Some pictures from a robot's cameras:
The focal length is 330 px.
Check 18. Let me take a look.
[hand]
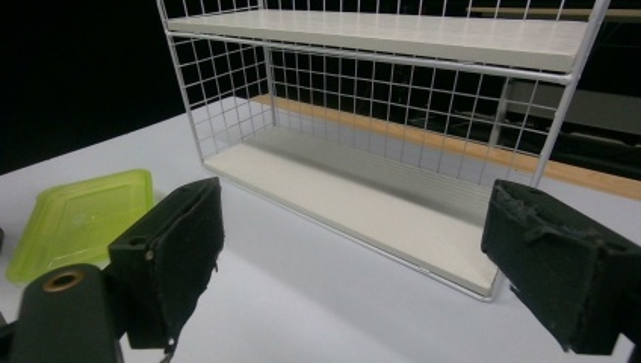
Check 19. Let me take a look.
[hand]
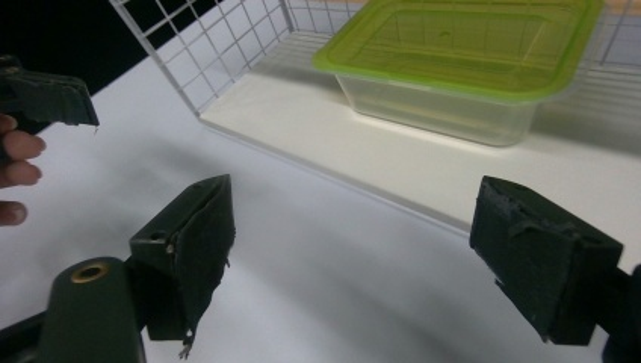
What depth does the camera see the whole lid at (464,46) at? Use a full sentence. The distance between the lens and the whole lid at (464,46) is 26.1 centimetres.
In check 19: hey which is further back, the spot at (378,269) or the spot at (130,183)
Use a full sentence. Of the pair the spot at (378,269) and the spot at (130,183), the one farther out is the spot at (130,183).
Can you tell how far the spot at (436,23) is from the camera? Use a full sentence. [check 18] The depth of the spot at (436,23) is 31.6 centimetres.
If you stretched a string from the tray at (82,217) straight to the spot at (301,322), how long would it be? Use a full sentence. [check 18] Taking depth into account, the tray at (82,217) and the spot at (301,322) are 29.7 centimetres apart.
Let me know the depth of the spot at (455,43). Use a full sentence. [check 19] The spot at (455,43) is at a depth of 26.4 centimetres.
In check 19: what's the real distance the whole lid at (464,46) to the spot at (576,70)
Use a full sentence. The 3D distance between the whole lid at (464,46) and the spot at (576,70) comes to 11.4 centimetres.
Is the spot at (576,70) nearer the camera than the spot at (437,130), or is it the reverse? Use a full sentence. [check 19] In the comparison between the spot at (576,70) and the spot at (437,130), the closer to the camera is the spot at (576,70).
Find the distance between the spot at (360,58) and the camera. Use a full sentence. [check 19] The spot at (360,58) is at a depth of 22.9 centimetres.
